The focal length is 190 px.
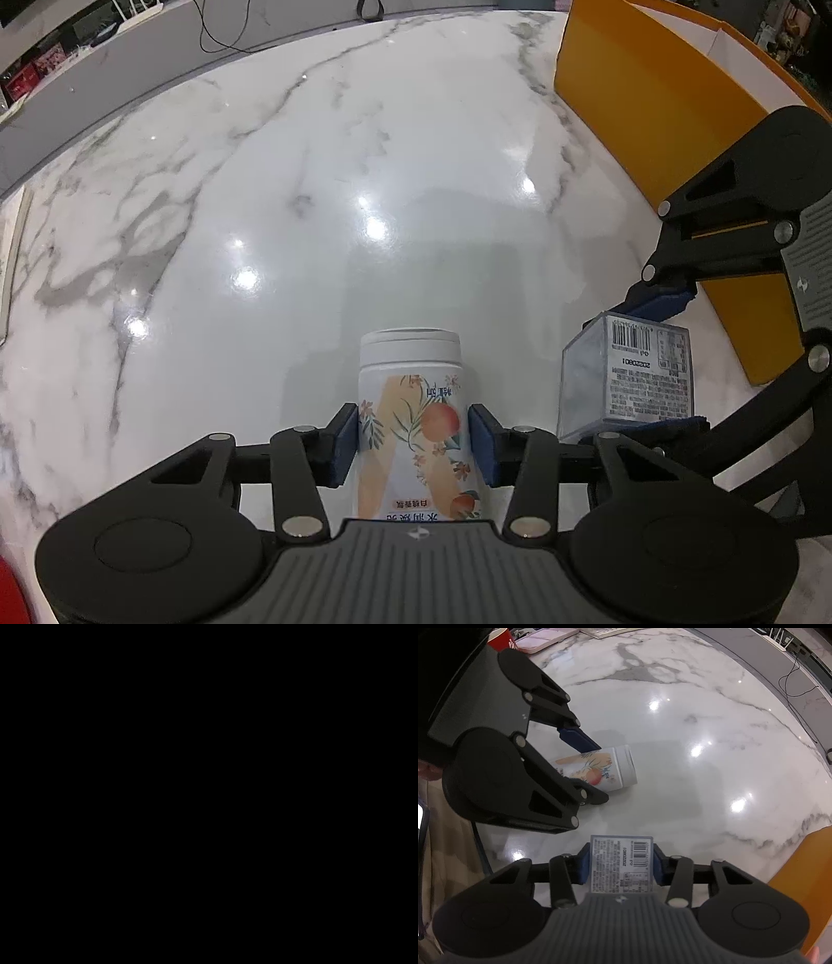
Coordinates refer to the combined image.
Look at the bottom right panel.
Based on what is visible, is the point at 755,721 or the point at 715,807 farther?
the point at 755,721

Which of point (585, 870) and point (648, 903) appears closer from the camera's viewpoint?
point (648, 903)

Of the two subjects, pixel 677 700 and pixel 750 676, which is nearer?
pixel 677 700

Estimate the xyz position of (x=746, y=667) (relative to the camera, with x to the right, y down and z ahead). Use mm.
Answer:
(921, -1003, 955)

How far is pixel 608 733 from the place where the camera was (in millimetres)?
216

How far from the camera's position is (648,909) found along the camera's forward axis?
52 millimetres

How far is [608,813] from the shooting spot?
0.187 m

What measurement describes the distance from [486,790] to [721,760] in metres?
0.232

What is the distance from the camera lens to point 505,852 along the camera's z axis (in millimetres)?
170

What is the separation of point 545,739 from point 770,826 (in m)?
0.295

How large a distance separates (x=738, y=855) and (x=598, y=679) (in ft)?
0.986

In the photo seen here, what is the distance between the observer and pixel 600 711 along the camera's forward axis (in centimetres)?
22.8

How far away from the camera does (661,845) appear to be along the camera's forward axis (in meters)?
0.178

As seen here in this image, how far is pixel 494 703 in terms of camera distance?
0.074 m

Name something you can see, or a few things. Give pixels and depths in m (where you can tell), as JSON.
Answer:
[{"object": "barcode label", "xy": [621, 863], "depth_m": 0.119}, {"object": "red cup", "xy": [502, 639]}, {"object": "pink tray", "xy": [547, 637]}]

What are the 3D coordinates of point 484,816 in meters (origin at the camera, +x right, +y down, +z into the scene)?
(-0.056, 0.006, 0.064)

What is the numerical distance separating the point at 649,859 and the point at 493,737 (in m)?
0.112

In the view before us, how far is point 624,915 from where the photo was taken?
0.050 metres
